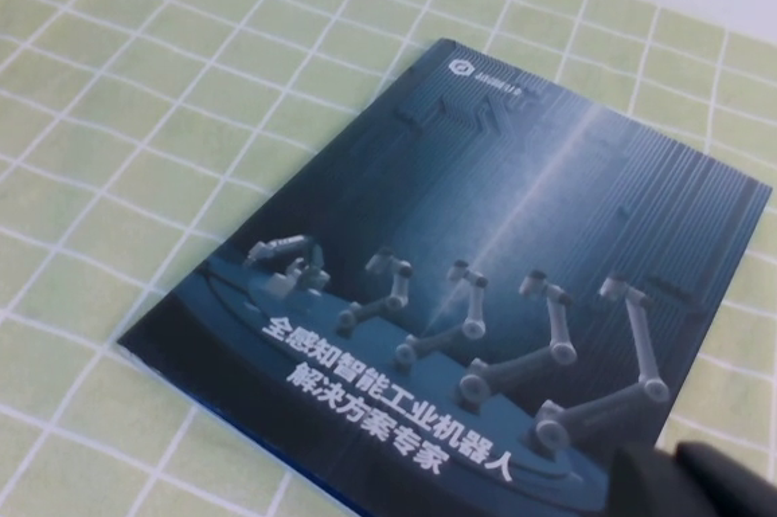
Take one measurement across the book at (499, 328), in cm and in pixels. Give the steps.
Physical size ≈ 22.7 cm
Edge pixels: (254, 212), (669, 410)
Size in pixels = √((669 − 254)² + (410 − 212)²) = 460 px
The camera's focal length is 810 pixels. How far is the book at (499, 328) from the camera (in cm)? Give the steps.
Distance from the camera = focal length × physical size / size in pixels = 810 × 22.7 / 460 = 40.0 cm
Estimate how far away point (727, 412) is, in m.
0.398
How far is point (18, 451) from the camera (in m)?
0.339
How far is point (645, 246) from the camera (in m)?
0.450
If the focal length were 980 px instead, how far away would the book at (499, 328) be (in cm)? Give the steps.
Distance from the camera = focal length × physical size / size in pixels = 980 × 22.7 / 460 = 48.4 cm
